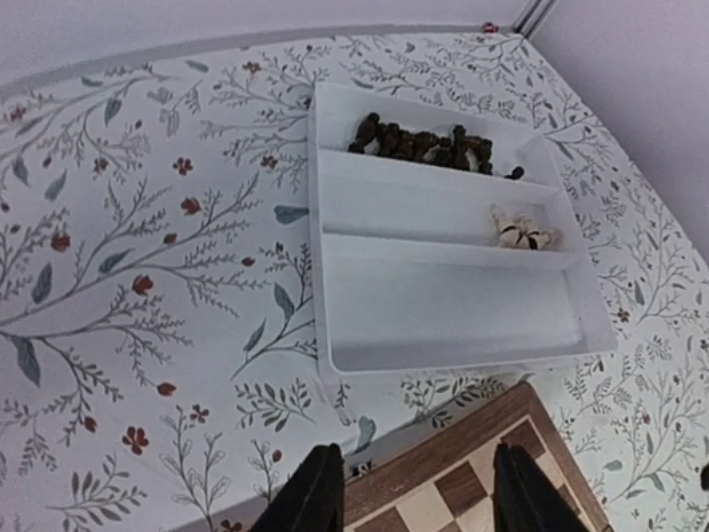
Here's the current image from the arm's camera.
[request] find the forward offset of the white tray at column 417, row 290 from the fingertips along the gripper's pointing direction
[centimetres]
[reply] The approach-axis offset between the TCP and the white tray at column 417, row 290 is 24.7 centimetres.
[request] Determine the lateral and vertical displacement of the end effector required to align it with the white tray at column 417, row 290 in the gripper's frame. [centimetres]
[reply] Aligning the claw with the white tray at column 417, row 290 in the end effector's frame takes 0.2 centimetres left and 11.0 centimetres down.
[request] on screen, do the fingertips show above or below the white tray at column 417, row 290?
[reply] The fingertips appear below the white tray at column 417, row 290 in the image.
